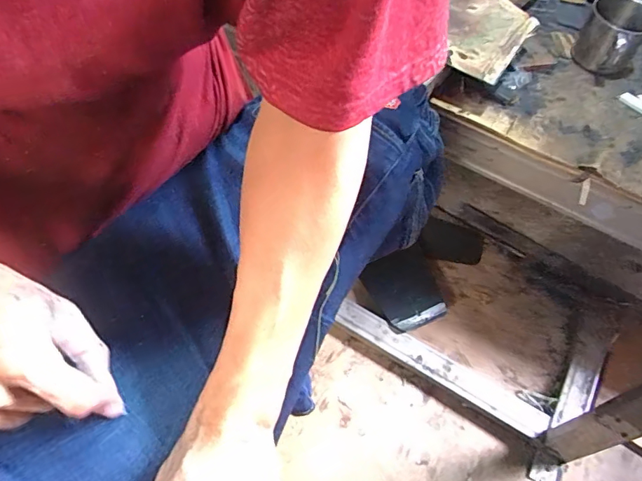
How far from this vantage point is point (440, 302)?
1.201 metres

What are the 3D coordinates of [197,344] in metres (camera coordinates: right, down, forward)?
(-0.093, 0.079, 0.369)

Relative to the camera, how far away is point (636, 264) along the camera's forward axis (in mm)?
1183

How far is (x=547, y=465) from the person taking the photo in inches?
42.48

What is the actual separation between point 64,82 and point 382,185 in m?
0.260

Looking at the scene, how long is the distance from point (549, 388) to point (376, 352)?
44.3cm

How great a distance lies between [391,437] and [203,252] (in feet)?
3.002

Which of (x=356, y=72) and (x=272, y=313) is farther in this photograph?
(x=272, y=313)

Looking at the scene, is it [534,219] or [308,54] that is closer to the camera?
[308,54]

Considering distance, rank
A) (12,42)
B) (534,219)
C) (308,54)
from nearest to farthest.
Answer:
(12,42), (308,54), (534,219)

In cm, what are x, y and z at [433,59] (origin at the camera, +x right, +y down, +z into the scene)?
(7.3, -11.7, 29.3)

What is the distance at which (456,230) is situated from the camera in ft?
4.576

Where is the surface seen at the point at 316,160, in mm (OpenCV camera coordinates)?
(-2, -51, 295)

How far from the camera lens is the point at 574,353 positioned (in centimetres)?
118.8

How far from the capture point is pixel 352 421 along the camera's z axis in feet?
3.799

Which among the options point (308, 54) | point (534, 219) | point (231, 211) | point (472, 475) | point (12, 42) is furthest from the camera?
point (534, 219)

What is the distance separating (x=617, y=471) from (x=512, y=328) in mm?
389

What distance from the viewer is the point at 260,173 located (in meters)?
0.321

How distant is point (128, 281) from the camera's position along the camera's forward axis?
0.390 metres

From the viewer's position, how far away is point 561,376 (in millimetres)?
1181

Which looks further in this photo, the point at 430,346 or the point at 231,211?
the point at 430,346

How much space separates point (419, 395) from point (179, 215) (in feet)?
3.070

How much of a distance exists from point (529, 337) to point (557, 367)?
0.322ft
